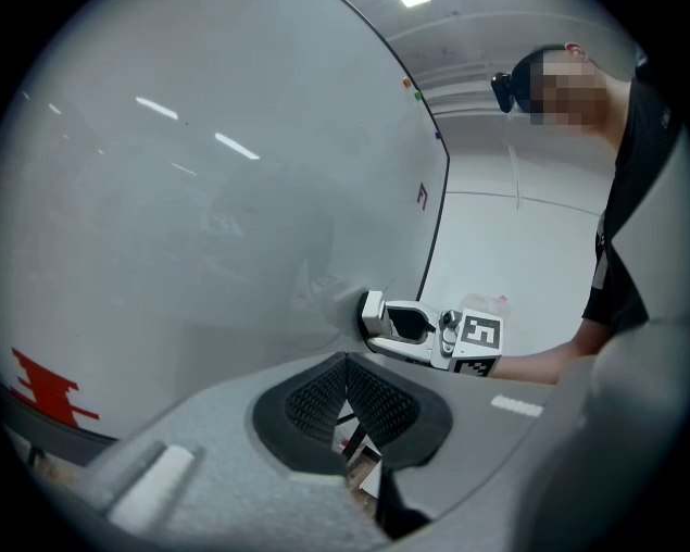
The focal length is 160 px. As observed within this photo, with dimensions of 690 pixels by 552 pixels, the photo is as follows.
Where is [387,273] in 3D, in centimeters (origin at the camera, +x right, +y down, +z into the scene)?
(8.1, -0.5, 30.8)

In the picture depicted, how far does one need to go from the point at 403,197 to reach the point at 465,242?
1.015m

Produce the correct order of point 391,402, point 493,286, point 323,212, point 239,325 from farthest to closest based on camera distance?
point 493,286, point 323,212, point 239,325, point 391,402

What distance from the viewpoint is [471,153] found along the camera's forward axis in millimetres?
1095

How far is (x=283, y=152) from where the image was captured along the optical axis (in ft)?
0.471

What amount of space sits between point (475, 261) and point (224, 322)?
4.189ft

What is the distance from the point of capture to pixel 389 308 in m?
0.279

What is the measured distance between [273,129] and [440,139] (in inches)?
23.38

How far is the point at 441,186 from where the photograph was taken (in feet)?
1.479

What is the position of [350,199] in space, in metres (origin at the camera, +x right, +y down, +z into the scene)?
(0.007, -0.107, 0.215)

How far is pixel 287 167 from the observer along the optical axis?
15.1 cm

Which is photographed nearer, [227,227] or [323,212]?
[227,227]

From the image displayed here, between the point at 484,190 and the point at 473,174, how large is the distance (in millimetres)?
212

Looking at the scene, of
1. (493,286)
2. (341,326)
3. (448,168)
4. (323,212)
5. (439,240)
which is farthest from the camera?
(439,240)

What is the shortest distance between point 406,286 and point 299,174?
323 mm

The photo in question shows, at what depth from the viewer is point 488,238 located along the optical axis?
903 mm

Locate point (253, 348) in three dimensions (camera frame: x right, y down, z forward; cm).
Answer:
(-10.2, 8.1, 16.2)

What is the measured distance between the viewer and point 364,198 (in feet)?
0.763

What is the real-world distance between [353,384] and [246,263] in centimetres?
14.0

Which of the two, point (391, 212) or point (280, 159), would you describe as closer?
point (280, 159)

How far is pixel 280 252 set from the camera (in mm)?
167

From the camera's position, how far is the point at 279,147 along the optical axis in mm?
140

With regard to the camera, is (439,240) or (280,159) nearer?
(280,159)
